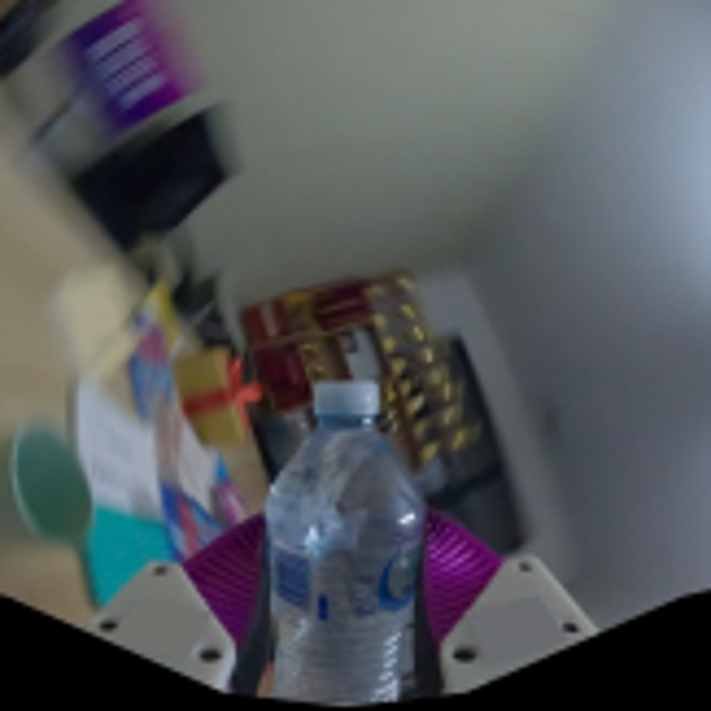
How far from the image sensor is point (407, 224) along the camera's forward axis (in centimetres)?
298.4

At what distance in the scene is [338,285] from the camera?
142.12 inches

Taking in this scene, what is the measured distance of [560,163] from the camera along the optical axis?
212.1cm

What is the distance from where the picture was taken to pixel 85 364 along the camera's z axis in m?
0.383

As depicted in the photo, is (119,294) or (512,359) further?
(512,359)

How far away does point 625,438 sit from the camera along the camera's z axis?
2283mm

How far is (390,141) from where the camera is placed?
6.697 ft

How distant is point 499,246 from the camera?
127.60 inches

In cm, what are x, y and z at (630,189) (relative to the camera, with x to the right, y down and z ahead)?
(164.9, -99.3, 164.9)

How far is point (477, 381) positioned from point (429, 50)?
304.2cm

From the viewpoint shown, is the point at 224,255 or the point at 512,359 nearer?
the point at 224,255

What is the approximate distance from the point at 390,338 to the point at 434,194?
138.5 cm

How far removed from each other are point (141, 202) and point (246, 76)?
2.455 ft

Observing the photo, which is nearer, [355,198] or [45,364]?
[45,364]

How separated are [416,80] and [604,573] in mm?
4339

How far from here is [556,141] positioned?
2050 millimetres

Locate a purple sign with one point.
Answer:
(128, 63)

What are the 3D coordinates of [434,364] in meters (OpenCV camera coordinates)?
(0.731, 0.080, 3.500)
